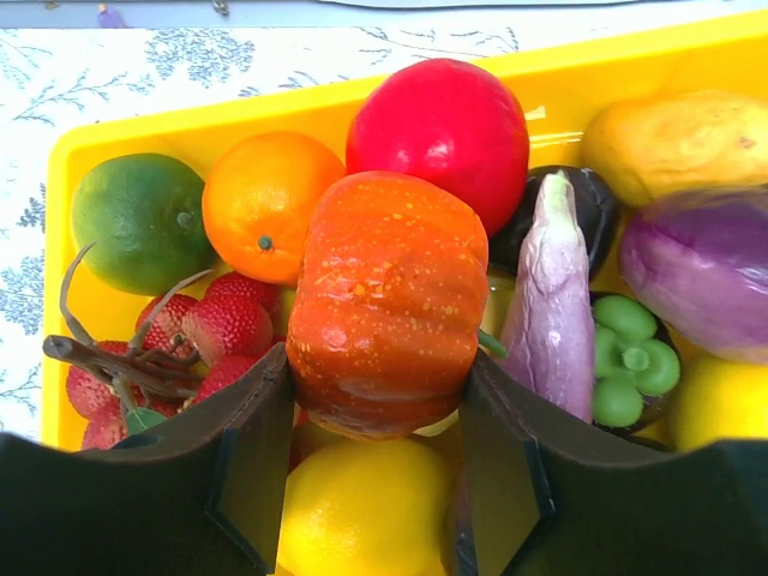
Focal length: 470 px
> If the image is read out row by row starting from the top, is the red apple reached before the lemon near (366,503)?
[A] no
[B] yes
B
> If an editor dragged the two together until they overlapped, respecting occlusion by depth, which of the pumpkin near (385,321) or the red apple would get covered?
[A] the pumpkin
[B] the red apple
B
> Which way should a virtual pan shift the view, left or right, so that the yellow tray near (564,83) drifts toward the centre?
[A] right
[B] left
A
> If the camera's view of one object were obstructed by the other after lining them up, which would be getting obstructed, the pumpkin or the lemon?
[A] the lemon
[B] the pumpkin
A
